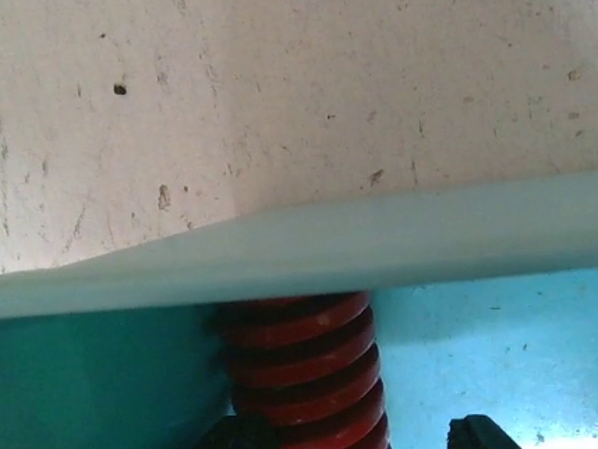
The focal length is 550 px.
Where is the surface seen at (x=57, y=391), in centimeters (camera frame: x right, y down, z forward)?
(-3.0, 2.1, 6.9)

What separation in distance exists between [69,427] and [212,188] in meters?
0.060

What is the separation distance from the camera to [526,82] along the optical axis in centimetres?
9.9

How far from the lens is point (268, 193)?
0.383 feet

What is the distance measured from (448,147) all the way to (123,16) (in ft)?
0.232

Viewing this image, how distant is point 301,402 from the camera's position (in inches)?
3.58

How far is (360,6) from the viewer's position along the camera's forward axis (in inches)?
4.09

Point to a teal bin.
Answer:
(462,227)

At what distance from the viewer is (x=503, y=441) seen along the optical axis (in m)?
0.075

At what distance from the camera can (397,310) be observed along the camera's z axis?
4.40 inches

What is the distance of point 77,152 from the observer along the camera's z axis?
126mm

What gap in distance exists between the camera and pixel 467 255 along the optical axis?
0.135 feet

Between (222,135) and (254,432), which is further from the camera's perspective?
(222,135)

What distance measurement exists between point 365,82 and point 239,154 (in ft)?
0.099

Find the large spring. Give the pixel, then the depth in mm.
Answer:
(315, 402), 91 mm

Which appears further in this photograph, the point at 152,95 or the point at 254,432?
the point at 152,95

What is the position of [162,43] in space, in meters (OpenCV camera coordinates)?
(-0.027, -0.036, 0.115)
